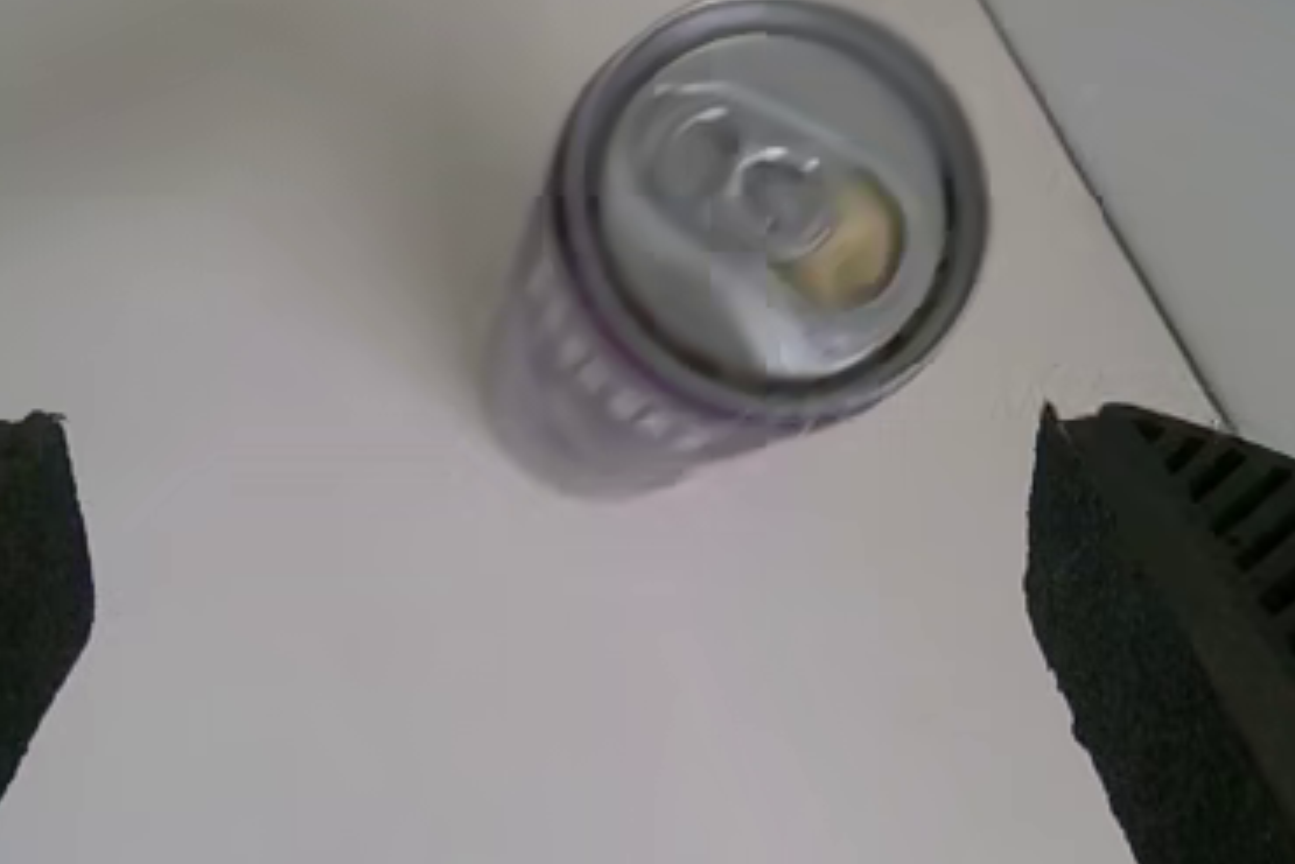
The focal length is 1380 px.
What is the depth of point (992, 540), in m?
0.32
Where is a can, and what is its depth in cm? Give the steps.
Position in the image: (761, 222)
Endpoints: (543, 190), (944, 337)
Span in pixels = sqrt((944 - 543)^2 + (337 - 190)^2) = 427 px
True span ≈ 5.5 cm
Distance = focal length * true span / span in pixels = 1380 * 5.5 / 427 = 17.8 cm
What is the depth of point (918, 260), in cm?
17.5
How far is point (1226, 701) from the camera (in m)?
0.08
